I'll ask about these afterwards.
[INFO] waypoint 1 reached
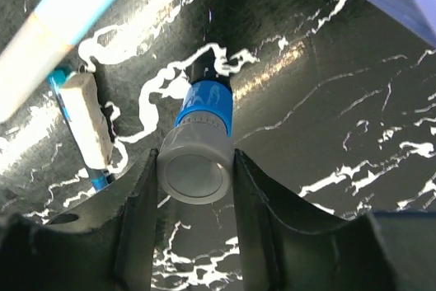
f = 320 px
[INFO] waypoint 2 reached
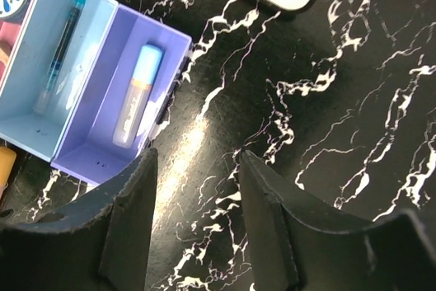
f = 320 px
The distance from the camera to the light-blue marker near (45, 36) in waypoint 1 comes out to one hundred fifty-four millimetres.
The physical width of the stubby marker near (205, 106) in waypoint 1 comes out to twenty-nine millimetres.
